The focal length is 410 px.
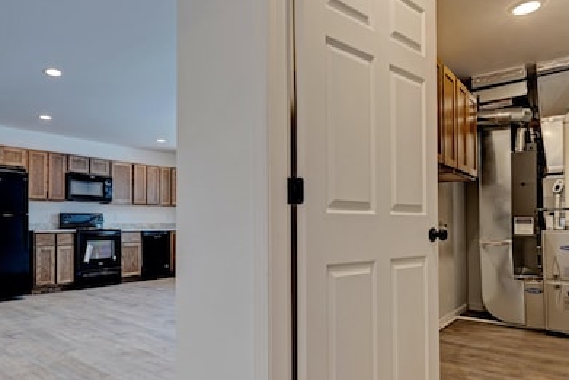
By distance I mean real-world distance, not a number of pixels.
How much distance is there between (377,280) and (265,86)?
0.84 metres

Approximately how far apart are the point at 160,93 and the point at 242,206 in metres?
3.58

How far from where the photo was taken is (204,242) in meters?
1.41

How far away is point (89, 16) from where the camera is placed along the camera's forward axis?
2.76m

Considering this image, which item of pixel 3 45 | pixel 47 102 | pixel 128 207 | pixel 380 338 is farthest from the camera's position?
pixel 128 207

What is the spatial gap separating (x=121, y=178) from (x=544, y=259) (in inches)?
233

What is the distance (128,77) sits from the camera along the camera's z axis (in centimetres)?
393

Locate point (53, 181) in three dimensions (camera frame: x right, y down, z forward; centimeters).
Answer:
(-349, -14, 575)

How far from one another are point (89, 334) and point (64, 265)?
2.68 meters

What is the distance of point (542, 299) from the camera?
4.09 meters

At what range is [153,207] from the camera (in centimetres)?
779

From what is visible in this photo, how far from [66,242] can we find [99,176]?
130cm

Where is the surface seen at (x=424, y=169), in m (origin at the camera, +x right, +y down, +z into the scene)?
(0.58, -0.08, 1.92)

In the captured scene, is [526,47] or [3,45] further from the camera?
[526,47]

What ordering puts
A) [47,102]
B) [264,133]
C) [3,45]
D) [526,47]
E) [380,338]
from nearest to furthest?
[264,133] < [380,338] < [3,45] < [526,47] < [47,102]

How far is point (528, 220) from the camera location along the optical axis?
14.2 feet

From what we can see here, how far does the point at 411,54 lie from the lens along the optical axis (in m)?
1.90

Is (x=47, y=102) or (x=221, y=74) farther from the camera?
(x=47, y=102)

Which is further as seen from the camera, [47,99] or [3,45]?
[47,99]

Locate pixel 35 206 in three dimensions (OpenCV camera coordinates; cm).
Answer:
(-377, 23, 571)

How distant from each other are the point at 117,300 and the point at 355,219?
14.2 feet

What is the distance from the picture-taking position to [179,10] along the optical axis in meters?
1.56

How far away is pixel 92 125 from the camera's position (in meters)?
5.62
